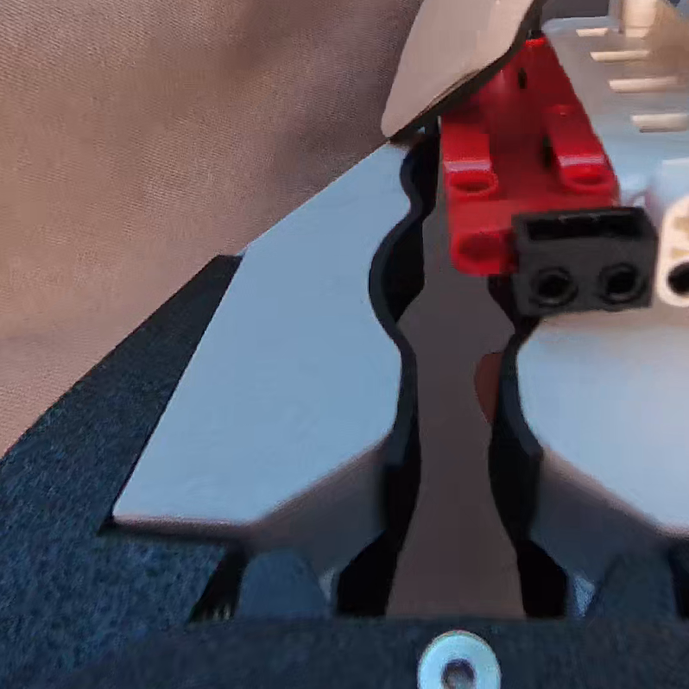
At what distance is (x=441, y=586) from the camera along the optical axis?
0.22 metres

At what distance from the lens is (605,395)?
7.5 cm

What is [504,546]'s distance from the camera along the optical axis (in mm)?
209

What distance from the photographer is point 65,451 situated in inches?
3.14

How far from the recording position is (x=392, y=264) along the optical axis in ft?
0.32

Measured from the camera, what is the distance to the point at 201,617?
0.218ft

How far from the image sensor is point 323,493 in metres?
0.07

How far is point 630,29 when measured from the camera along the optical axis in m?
0.11

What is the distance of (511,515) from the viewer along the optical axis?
0.08 metres
